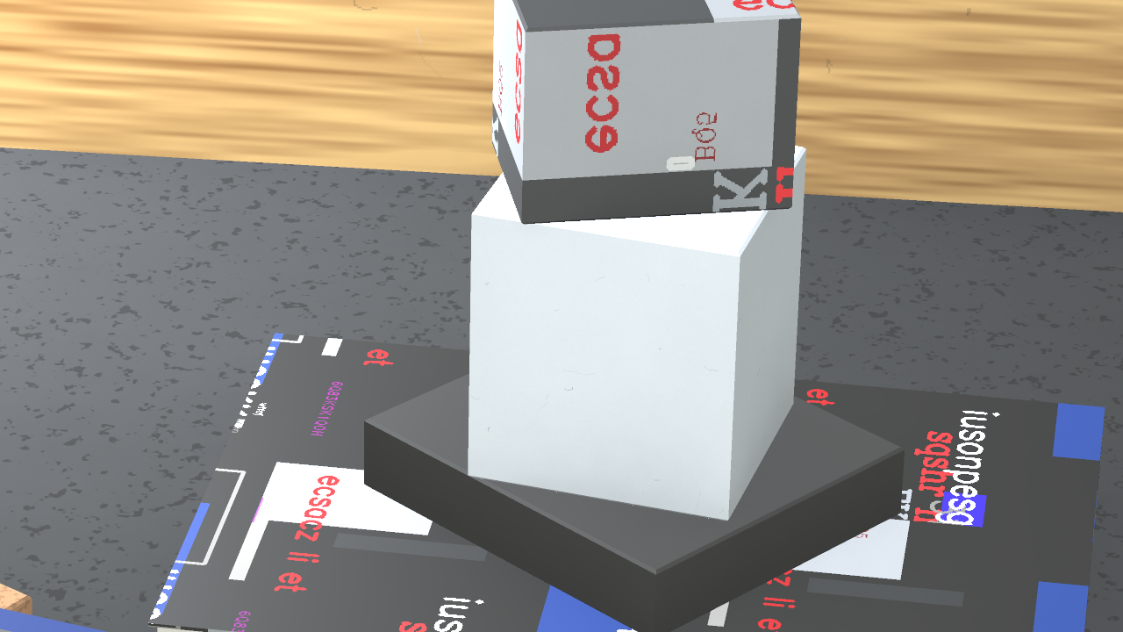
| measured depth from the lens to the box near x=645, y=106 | 1.15 m |
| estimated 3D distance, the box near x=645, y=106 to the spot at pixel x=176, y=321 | 0.27 m |
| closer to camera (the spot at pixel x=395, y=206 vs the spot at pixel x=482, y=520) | the spot at pixel x=482, y=520 |
